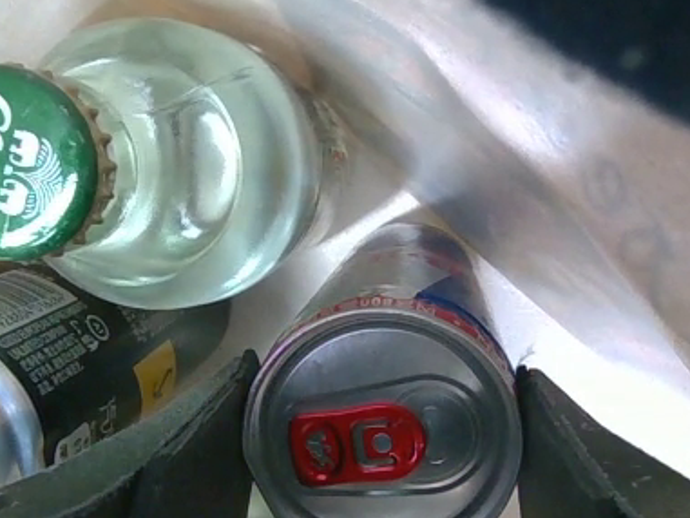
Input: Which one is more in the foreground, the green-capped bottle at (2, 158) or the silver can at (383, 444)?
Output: the green-capped bottle
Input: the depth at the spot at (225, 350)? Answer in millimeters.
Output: about 275 millimeters
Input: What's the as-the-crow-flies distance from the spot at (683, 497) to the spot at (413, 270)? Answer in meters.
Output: about 0.092 meters
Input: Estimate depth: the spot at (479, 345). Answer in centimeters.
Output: about 12.4 centimeters
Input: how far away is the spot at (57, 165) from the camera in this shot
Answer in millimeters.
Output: about 100 millimeters
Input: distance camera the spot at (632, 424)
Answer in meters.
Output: about 0.262 meters
